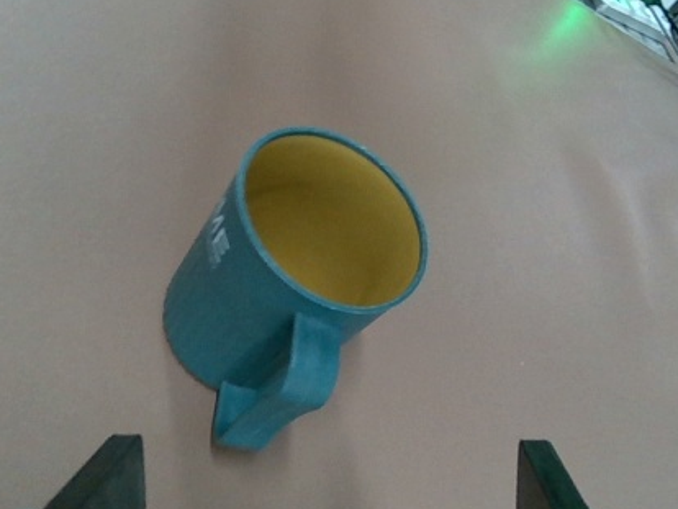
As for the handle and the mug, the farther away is the mug.
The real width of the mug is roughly 7.1 cm.
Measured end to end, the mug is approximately 11.8 cm.
